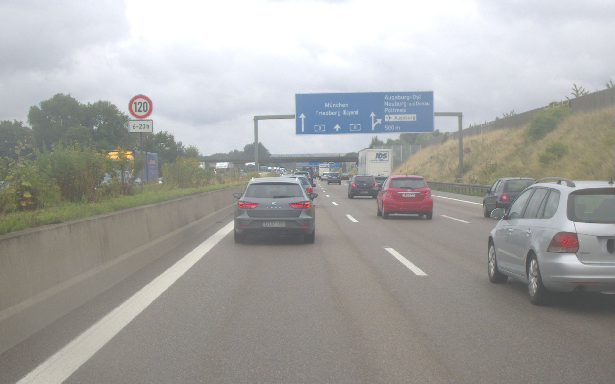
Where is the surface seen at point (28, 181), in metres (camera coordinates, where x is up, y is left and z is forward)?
(0.11, 4.44, 17.58)

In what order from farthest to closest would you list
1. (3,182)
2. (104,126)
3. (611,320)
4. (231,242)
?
(104,126)
(231,242)
(3,182)
(611,320)

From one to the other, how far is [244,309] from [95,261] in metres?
2.18

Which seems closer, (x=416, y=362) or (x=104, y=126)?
(x=416, y=362)

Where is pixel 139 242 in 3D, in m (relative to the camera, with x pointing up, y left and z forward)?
(-0.82, 2.50, 16.53)

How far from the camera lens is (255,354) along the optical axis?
9352 mm

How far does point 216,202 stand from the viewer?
1216 inches

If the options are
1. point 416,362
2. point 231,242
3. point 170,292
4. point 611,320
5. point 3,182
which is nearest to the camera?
point 416,362

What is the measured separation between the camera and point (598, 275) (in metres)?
10.7

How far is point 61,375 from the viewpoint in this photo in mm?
8187

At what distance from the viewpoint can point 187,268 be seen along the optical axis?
1712 centimetres

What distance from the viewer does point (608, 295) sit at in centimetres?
1059

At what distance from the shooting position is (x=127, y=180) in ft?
87.3

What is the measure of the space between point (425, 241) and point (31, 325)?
1585cm

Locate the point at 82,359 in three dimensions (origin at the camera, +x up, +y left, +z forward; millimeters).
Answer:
(-1381, 1807, 8906)

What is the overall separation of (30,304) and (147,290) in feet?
13.9

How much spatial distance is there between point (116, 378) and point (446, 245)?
51.2ft

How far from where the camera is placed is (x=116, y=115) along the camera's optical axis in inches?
1323

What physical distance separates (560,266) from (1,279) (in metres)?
5.84

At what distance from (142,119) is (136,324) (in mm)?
23097

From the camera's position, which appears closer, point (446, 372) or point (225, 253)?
point (446, 372)

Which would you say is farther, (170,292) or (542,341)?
(170,292)

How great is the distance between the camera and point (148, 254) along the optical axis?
55.7 ft
